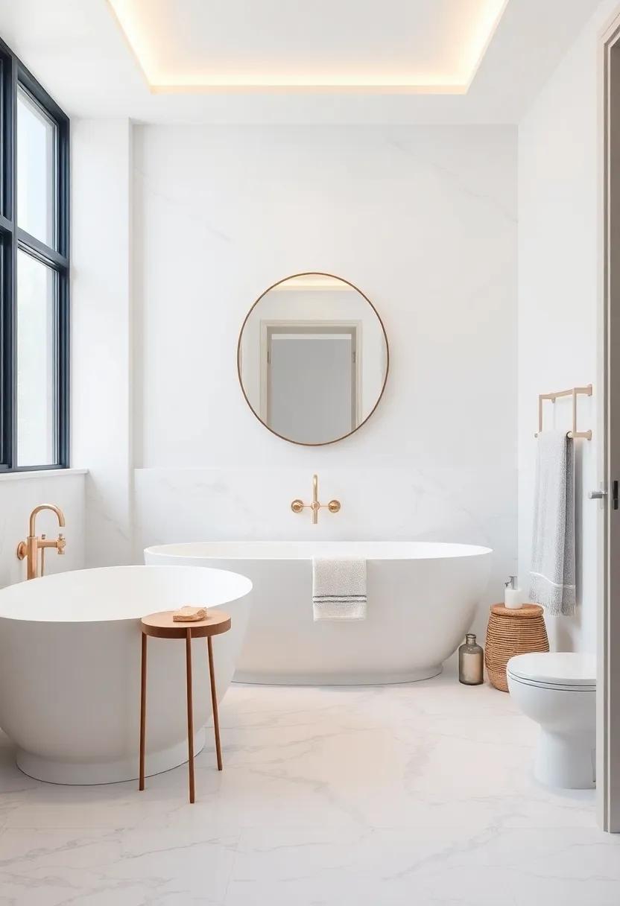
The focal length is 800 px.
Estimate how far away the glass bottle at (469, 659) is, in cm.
364.6
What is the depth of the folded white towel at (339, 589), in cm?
343.9
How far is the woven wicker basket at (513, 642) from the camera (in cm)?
353.7
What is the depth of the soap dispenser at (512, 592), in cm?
359.6
